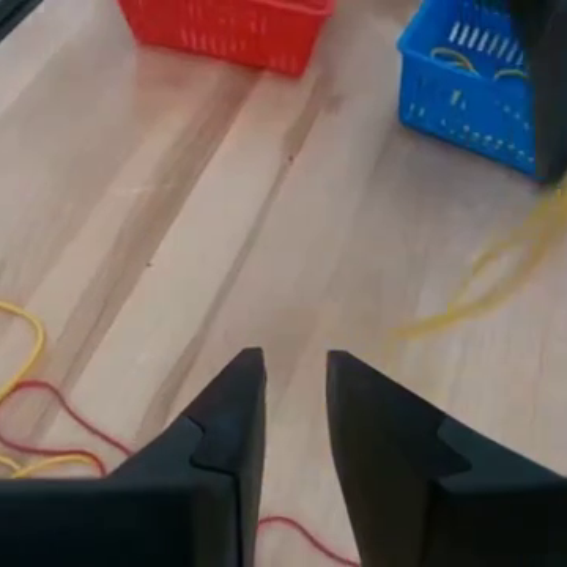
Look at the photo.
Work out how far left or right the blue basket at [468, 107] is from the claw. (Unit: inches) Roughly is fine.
4 inches to the right.
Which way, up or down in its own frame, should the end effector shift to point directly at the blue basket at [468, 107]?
Up.
